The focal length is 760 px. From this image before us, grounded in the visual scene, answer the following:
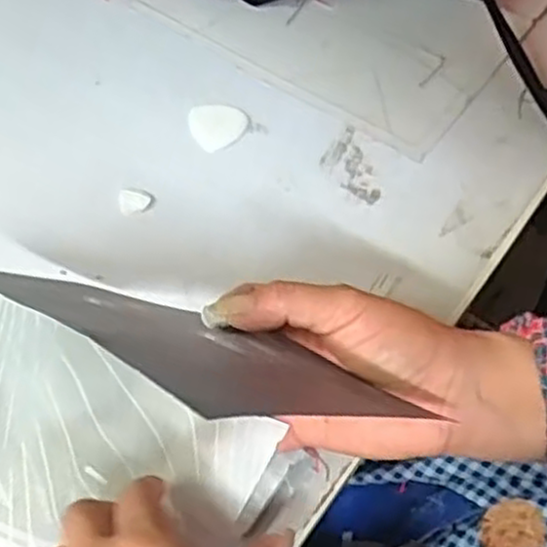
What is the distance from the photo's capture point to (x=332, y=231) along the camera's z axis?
0.50 metres

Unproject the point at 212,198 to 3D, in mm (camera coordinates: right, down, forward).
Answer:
(-42, -50, 512)

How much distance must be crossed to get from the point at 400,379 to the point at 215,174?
0.777 ft

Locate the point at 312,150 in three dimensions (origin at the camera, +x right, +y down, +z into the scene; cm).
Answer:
(2.7, -8.6, 53.5)

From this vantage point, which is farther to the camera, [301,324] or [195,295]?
[195,295]

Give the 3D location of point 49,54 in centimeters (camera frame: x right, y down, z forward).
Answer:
(-17.2, -16.8, 58.1)

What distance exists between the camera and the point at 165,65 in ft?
1.89

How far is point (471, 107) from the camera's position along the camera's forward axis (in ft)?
1.81

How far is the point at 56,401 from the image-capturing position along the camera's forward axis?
15.94 inches

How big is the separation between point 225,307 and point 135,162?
0.709 feet

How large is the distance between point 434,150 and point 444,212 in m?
0.05

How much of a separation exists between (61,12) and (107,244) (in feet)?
0.77

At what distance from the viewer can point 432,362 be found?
0.34m

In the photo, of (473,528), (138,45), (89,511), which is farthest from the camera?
(138,45)

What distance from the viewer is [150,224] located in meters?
0.50

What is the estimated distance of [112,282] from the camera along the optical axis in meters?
0.47

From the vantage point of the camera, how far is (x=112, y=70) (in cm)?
57.2

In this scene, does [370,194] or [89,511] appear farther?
[370,194]

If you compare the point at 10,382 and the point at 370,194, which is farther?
the point at 370,194

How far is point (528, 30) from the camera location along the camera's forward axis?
58.0 cm

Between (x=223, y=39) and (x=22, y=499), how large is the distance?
0.38 metres

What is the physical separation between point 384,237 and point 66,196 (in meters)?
0.21

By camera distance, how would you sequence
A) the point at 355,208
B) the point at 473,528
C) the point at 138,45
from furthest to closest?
the point at 138,45 → the point at 355,208 → the point at 473,528
